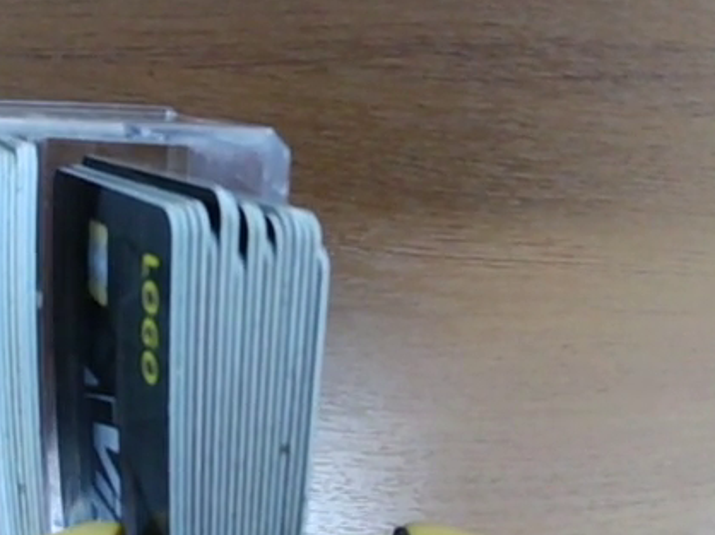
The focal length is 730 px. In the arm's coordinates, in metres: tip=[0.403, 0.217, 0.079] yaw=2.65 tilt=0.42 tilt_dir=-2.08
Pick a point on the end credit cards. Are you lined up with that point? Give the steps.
End credit cards: at (197, 380)
Spot straight below the gripper: (306, 530)
Gap right in the image ~ -0.013 m
Gap up in the image ~ 0.026 m
Image right, in the arm's axes = (cos(yaw), sin(yaw)) = (cos(2.65), sin(2.65)) = (-0.882, 0.472)
Image up, in the arm's axes = (-sin(yaw), cos(yaw)) = (-0.472, -0.882)
Move = gap right * image right + gap up * image up = -0.013 * (-0.882, 0.472) + 0.026 * (-0.472, -0.882) = (-0.001, -0.029) m
Goal = tip + move = (0.403, 0.217) + (-0.001, -0.029) = (0.402, 0.188) m
Distance to move = sqrt((-0.001)**2 + (-0.029)**2) = 0.029 m
Lined up (within 0.02 m)? 0.029 >= 0.02, so no
